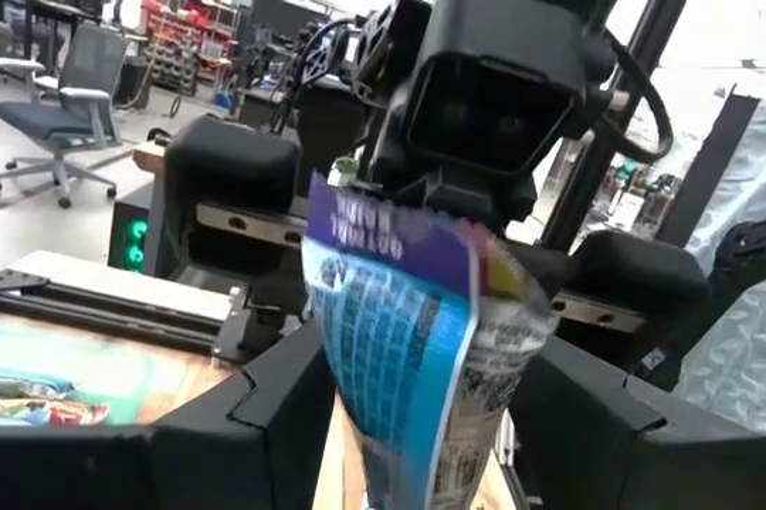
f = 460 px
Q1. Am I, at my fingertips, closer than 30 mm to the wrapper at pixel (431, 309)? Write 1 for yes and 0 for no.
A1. 0

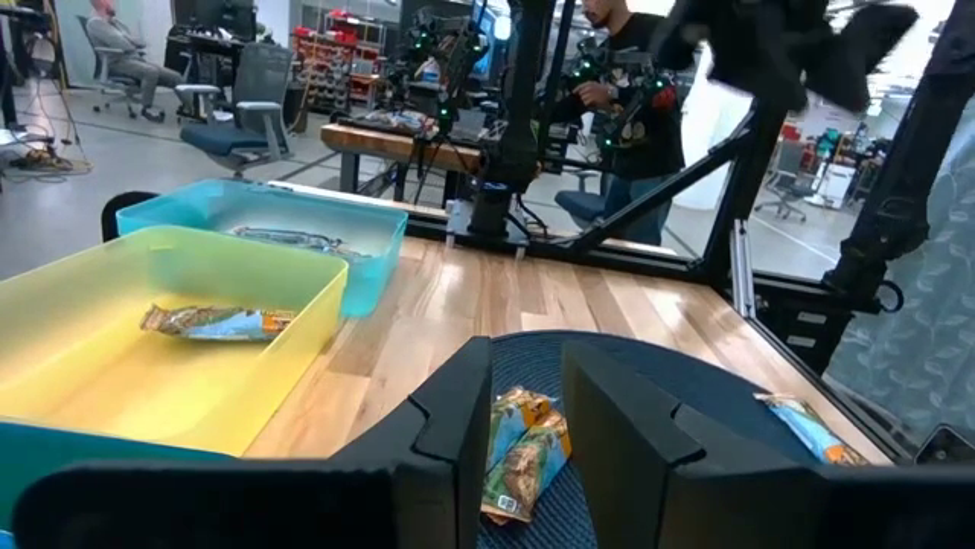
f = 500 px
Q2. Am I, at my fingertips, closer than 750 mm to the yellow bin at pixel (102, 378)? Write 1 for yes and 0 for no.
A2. 1

